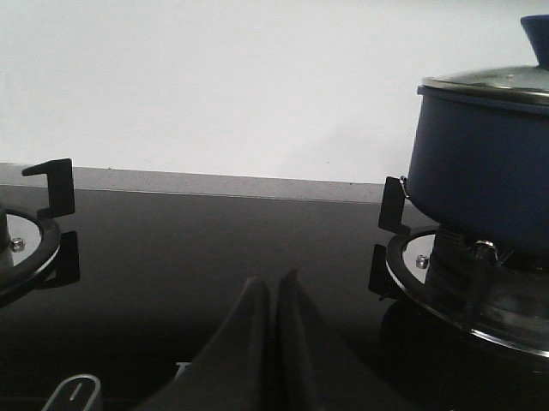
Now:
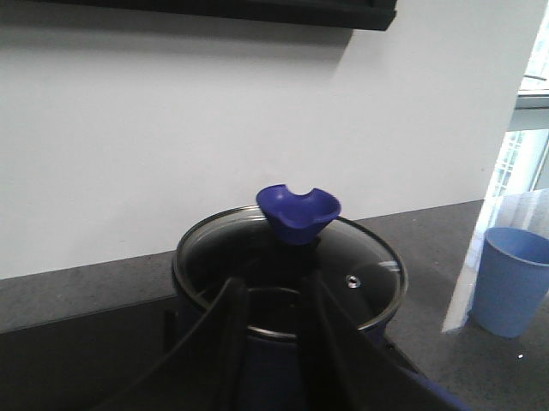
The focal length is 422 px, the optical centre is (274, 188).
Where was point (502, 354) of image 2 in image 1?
out of view
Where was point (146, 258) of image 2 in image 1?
[348, 182]
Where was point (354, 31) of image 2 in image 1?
out of view
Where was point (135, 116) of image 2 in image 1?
[362, 36]
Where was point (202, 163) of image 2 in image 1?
[416, 95]
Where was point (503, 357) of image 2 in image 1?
out of view
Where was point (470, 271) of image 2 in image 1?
out of view
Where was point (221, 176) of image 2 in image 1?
hidden
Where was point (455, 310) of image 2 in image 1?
out of view
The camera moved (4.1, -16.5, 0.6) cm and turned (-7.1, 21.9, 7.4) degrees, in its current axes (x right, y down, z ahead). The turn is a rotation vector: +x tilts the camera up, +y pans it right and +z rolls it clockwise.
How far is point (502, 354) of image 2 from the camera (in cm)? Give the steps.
In image 1: out of view, so can't triangulate
Depth by eye ≈ 44.9 cm
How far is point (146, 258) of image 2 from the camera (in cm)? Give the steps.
In image 1: (348, 182)
Lens distortion: small
Corrected for the turn = (348, 182) rotated by (7.1, -21.9, -7.4) degrees = (180, 130)
Parallax in y = 130 − 258 = -128 px
Pixels from centre = 130 − 188 = -58 px
Depth = (focal length × move down − pixels from centre × move ahead) ÷ parallax = (422 × (-16.5) − (-58) × 0.6) ÷ (-128) = (-6963 − (-34.8)) ÷ (-128) = -6928.2 ÷ (-128) = 54.1 cm
